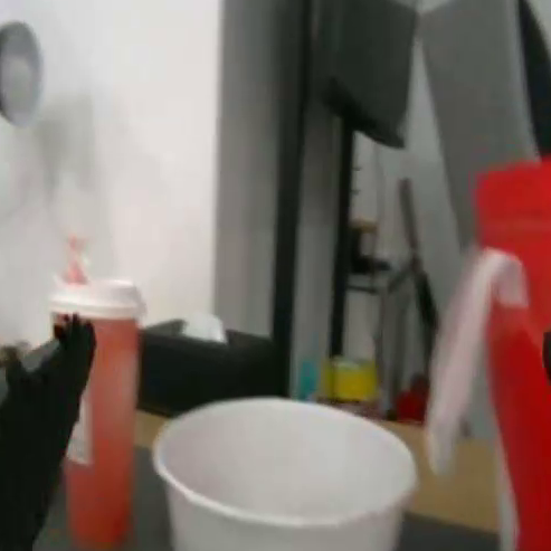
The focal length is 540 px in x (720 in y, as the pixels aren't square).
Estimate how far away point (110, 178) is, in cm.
105.4
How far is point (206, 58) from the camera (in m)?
0.960
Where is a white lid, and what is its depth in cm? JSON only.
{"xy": [101, 297], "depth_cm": 48.5}
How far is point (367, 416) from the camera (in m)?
1.145
